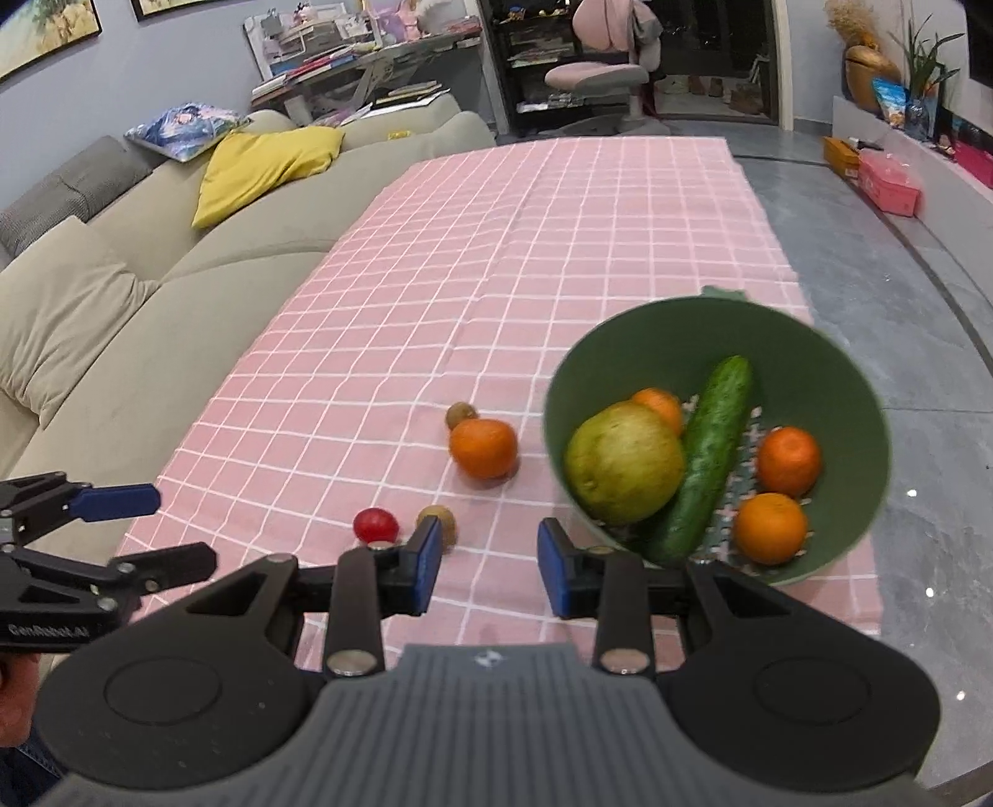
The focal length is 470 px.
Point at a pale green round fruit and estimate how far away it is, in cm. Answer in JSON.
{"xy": [624, 471], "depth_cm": 20.8}
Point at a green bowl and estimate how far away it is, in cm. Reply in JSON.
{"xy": [857, 397], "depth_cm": 20.7}
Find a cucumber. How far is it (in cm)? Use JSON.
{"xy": [701, 460], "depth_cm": 24.5}
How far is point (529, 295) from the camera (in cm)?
45.9
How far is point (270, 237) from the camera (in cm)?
82.8
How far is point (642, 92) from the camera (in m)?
1.73
